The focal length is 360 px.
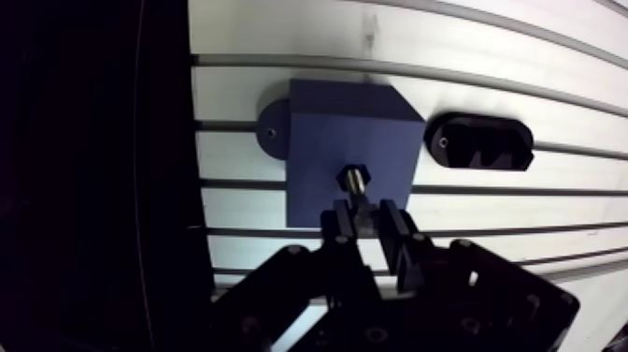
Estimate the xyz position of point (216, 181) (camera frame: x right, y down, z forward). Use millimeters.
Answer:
(-69, 1, 288)

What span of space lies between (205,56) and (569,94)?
12.26 inches

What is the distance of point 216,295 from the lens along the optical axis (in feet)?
1.121

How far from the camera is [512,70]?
0.240 meters

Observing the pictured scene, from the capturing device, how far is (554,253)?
35.3cm

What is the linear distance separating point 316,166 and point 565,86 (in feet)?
0.796

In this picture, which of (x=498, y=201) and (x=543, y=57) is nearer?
(x=543, y=57)

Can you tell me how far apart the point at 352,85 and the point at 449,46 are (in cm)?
8.0

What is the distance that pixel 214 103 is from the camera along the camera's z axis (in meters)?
0.250

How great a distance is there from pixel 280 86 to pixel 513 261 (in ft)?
1.052

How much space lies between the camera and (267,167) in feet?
0.916

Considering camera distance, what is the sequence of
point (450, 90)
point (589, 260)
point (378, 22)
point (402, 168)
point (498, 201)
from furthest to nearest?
1. point (589, 260)
2. point (498, 201)
3. point (450, 90)
4. point (378, 22)
5. point (402, 168)

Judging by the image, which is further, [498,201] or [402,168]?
[498,201]

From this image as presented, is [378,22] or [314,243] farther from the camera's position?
[314,243]

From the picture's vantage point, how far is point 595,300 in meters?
0.408

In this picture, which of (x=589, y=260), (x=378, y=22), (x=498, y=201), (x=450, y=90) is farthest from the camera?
(x=589, y=260)

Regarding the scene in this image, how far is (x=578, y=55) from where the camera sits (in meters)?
0.230

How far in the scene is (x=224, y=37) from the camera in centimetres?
22.6

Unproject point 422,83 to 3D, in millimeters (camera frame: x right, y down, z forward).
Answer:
(90, -71, 248)

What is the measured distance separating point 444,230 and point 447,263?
22.7 centimetres

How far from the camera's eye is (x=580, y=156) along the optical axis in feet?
0.931

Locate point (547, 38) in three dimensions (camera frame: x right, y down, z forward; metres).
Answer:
(0.206, -0.117, 0.230)

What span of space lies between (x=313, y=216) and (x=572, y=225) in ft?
1.130
